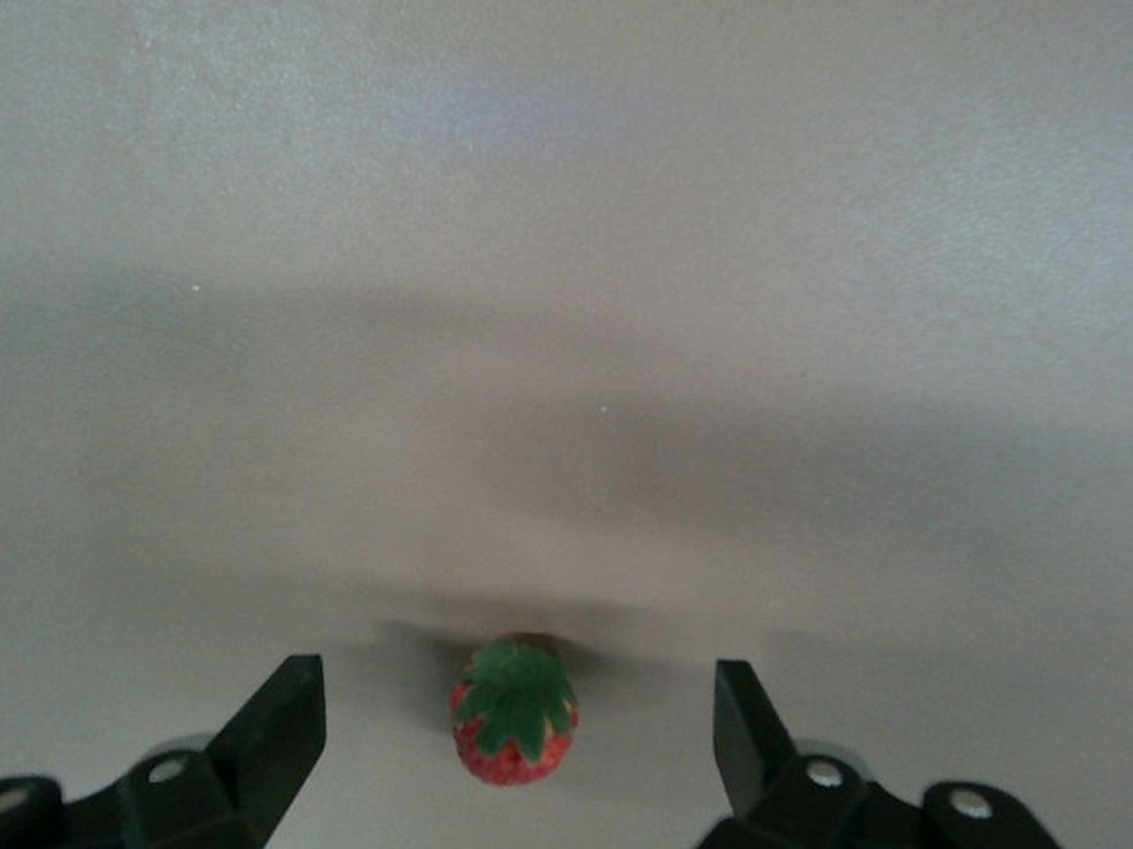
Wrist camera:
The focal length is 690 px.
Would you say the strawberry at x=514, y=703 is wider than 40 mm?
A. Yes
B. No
B. No

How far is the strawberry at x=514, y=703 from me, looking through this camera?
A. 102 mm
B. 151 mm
B. 151 mm

